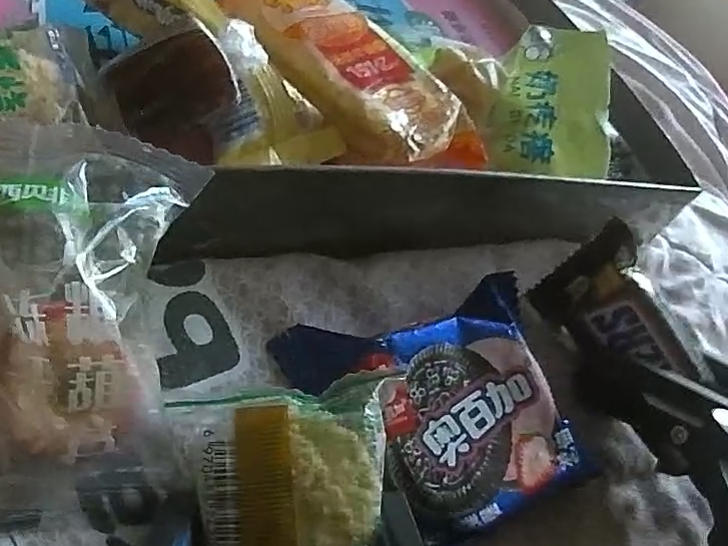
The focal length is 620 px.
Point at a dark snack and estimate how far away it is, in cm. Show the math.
Pixel: (480, 440)
Endpoints: (399, 330), (485, 528)
Apparent span = √((485 - 399)² + (528 - 330)²) = 216 px
Actual span ≈ 5.0 cm
Depth = focal length · actual span / apparent span = 620 · 5.0 / 216 = 14.4 cm
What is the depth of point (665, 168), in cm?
22.1
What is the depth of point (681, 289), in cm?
22.3
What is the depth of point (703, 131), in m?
0.304
